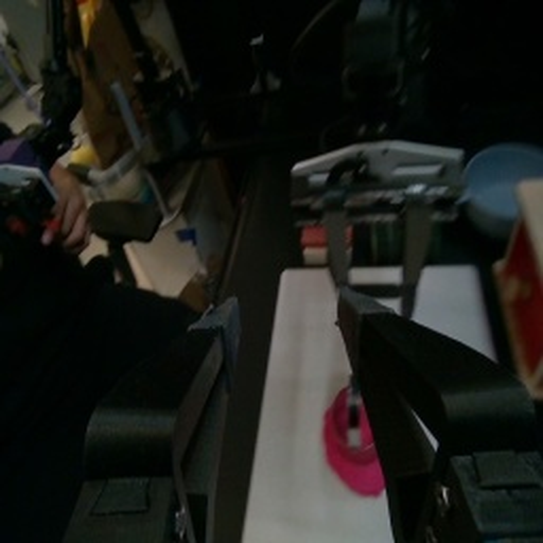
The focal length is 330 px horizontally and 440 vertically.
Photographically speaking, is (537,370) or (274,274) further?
(274,274)

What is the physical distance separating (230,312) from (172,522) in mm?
65

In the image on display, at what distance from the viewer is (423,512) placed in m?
0.09

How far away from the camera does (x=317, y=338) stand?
1.375ft

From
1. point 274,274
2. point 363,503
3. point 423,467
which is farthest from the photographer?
point 274,274

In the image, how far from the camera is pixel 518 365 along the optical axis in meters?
0.34

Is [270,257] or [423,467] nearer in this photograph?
[423,467]

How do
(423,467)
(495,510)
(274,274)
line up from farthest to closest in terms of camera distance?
(274,274) → (423,467) → (495,510)

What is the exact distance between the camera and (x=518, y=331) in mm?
353

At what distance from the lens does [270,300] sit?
18.37 inches

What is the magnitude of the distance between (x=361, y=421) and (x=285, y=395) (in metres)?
0.10

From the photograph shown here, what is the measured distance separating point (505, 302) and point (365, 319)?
0.35 metres

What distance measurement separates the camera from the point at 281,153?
0.62 meters

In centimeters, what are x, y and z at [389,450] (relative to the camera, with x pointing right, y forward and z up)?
(3.8, 10.5, -4.3)

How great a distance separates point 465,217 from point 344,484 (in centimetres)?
30.9

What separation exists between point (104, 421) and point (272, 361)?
356 millimetres

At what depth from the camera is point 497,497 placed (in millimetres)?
65

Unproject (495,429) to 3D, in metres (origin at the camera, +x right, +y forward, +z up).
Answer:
(0.048, 0.070, -0.025)

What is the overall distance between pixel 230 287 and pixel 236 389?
12.5 centimetres

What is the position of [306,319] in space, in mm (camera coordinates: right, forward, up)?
(49, 437, -46)

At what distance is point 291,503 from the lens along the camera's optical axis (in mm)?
338

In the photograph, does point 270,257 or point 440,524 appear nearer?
point 440,524

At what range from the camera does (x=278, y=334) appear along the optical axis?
1.433 feet
